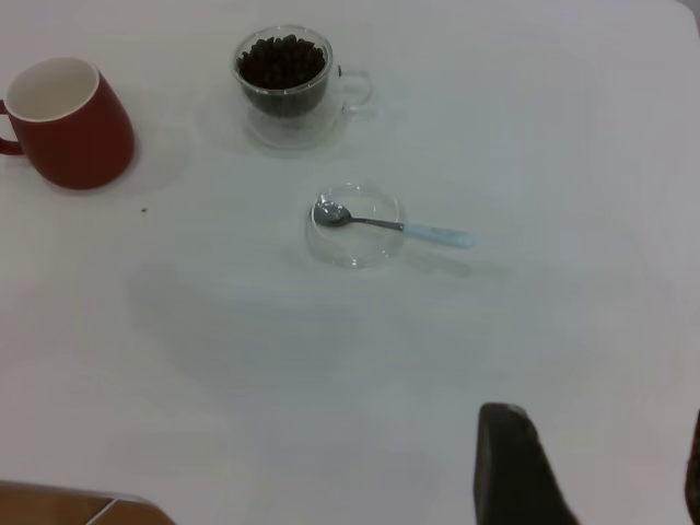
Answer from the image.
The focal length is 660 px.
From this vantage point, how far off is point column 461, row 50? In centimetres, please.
roughly 67.8 cm
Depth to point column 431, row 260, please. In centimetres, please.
roughly 54.8 cm
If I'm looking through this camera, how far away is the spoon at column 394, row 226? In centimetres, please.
roughly 56.6 cm
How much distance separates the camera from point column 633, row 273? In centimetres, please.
roughly 53.4 cm
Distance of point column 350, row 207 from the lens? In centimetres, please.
roughly 58.0 cm
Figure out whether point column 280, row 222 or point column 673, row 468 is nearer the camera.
point column 673, row 468
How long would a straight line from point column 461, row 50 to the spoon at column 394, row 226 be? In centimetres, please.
roughly 22.9 cm
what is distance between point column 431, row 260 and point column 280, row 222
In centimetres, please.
roughly 13.4 cm
